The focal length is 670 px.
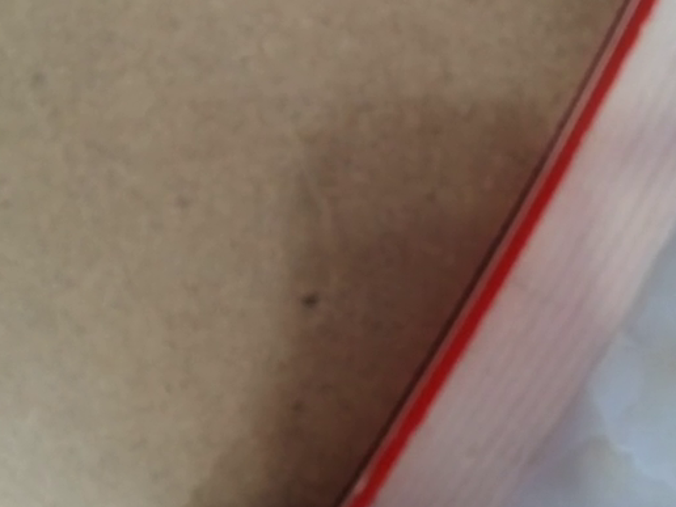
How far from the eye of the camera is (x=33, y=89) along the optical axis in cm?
8.5

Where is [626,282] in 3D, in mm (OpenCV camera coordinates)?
(40, 4, 88)

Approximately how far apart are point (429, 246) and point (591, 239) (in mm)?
22

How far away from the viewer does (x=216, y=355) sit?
0.09m

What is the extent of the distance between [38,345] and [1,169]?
0.03 m

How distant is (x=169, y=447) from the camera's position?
0.09m

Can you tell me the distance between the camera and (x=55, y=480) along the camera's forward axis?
94 millimetres

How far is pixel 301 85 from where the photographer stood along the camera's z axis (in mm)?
88

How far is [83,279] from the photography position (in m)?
0.09

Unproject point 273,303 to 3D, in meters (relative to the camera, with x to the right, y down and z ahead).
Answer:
(-0.009, 0.007, 0.091)

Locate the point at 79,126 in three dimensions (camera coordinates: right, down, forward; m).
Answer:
(-0.035, -0.017, 0.086)

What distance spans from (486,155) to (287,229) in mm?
29

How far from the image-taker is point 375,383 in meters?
0.09

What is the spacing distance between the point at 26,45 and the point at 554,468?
0.316 feet

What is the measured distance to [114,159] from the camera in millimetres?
87

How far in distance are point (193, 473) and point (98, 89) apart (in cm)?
5.6

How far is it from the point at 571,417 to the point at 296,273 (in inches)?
1.75

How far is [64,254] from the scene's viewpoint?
3.47 inches
